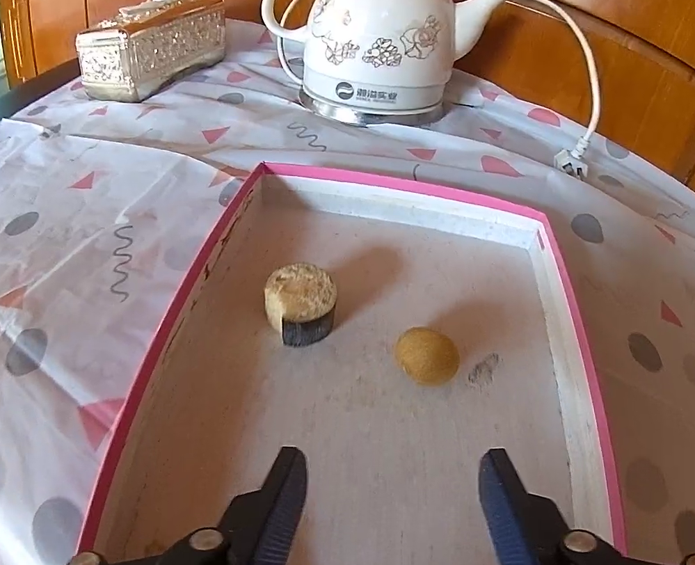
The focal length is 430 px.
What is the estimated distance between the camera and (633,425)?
178mm

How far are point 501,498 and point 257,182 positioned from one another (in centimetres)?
22.1

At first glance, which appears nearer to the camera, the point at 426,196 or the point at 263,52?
the point at 426,196

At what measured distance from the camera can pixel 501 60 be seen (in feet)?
1.386

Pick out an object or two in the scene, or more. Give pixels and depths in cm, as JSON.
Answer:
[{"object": "silver tissue box", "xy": [152, 46], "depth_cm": 39.4}, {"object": "pink-rimmed tray", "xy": [574, 328], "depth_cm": 18.5}, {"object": "white kettle", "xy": [385, 52], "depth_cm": 33.2}, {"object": "small yellow-brown fruit", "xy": [426, 355], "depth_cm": 17.4}, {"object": "counter", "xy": [47, 223], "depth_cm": 25.8}]

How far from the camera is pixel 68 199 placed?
0.278m

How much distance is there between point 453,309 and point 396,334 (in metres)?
0.037

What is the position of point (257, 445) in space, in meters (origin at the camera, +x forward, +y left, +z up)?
(0.158, 0.037, -0.063)

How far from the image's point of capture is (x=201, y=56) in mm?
470

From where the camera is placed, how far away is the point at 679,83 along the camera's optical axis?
32.1 cm

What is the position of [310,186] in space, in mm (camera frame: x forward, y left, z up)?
(263, 23, 60)

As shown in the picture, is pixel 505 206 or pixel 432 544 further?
pixel 505 206

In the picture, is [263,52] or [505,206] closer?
[505,206]

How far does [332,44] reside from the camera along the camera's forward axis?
0.342 metres

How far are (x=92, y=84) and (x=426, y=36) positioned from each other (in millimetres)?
388

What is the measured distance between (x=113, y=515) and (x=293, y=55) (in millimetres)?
478

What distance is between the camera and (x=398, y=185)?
0.257 metres

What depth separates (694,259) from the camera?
0.283m
